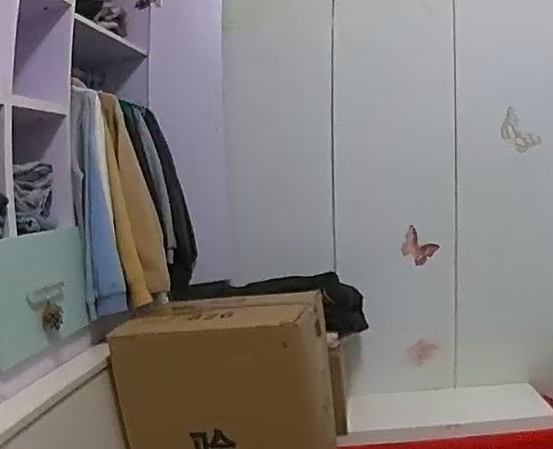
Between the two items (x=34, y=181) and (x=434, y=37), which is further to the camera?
(x=434, y=37)

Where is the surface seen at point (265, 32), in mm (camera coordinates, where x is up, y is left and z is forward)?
(654, 66, 1721)

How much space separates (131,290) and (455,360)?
109.0 centimetres

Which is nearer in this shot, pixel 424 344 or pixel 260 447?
pixel 260 447

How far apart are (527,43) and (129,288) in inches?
56.85

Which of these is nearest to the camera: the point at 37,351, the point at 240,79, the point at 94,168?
the point at 37,351

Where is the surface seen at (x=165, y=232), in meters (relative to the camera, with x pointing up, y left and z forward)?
(-0.012, 0.319, 1.500)

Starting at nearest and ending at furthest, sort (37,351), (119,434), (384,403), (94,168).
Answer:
(37,351), (119,434), (94,168), (384,403)

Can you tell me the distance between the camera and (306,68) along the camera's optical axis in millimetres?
1705

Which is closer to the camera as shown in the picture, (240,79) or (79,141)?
(79,141)

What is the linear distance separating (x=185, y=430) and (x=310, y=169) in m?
0.945

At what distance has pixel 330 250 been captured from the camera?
1.716 m

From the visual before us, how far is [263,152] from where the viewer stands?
5.690 feet

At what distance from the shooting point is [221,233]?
1.705 m

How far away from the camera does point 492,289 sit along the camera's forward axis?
163.4cm

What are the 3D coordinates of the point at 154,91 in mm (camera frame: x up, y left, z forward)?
(448, 415, 1688)

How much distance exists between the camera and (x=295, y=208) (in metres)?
1.726

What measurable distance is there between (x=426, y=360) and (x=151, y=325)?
989 millimetres

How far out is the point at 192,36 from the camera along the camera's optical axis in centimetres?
168.0

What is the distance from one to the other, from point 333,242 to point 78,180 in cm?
84.5

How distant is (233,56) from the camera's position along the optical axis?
1.739m

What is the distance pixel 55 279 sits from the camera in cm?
110.6

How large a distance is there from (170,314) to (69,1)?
2.776 feet
